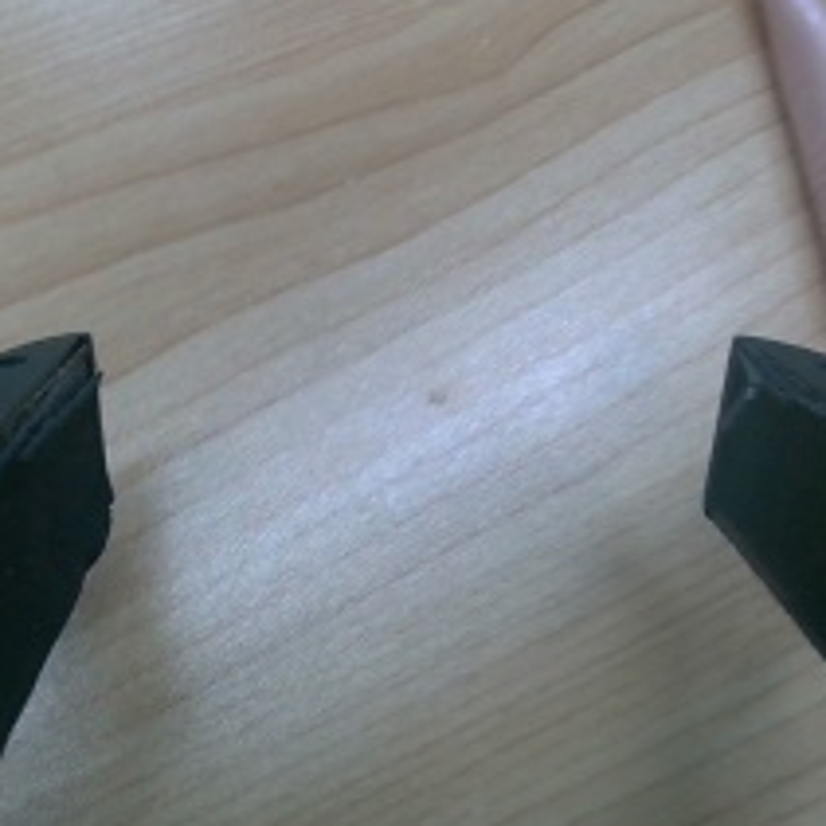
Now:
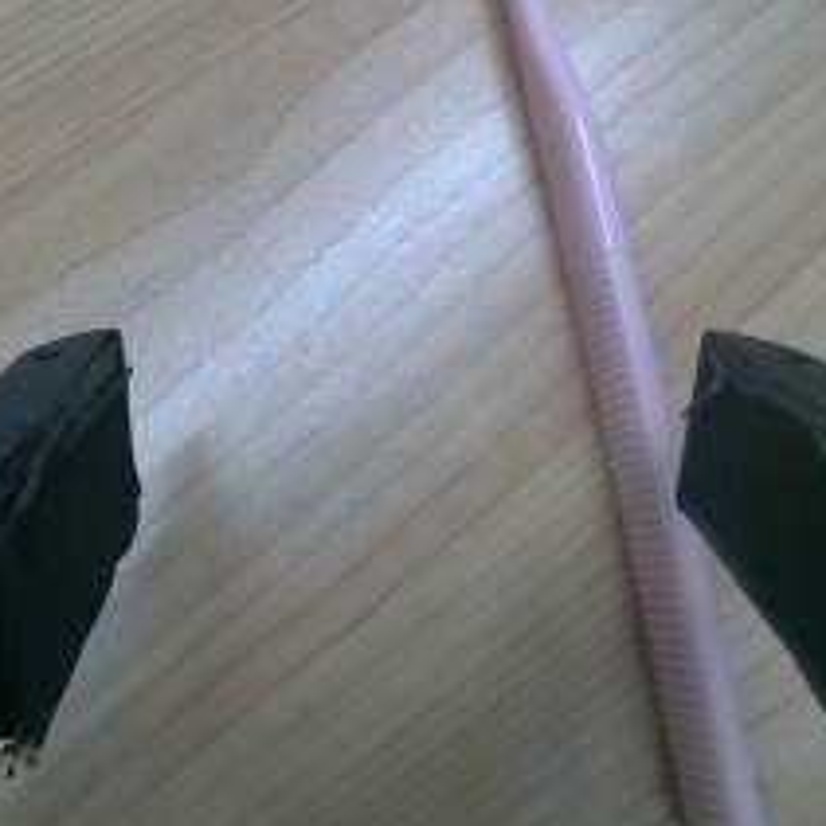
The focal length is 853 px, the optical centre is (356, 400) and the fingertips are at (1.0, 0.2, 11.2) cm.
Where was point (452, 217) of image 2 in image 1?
[695, 136]
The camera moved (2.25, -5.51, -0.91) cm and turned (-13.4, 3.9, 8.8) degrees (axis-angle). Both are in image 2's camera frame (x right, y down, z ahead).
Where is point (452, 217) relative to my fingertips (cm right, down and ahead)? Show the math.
Match in image 1: (695, 136)
Lens distortion: small
With the camera's turn undone = (695, 136) rotated by (13.4, -3.9, -8.8) degrees = (600, -145)
Shift in y = -145 − 217 = -362 px
Pixels from centre = -145 − 400 = -545 px
Depth = (focal length × move down − pixels from centre × move ahead) ÷ shift = (853 × (-5.51) − (-545) × (-0.91)) ÷ (-362) = (-4700.03 − 495.95) ÷ (-362) = -5195.98 ÷ (-362) = 14.4 cm
Right of the camera = (x − centre x) × depth ÷ focal length = (452 − 356) × 14.4 ÷ 853 = 1.6 cm
Down from the camera = (y − centre y) × depth ÷ focal length = (217 − 400) × 14.4 ÷ 853 = -3.1 cm
Offset = (right, down, depth) − fingertips = (1.6, -3.1, 14.4) − (1.0, 0.2, 11.2) = (0.6, -3.3, 3.2) cm
If I closed now, would that point be between the fingertips? no
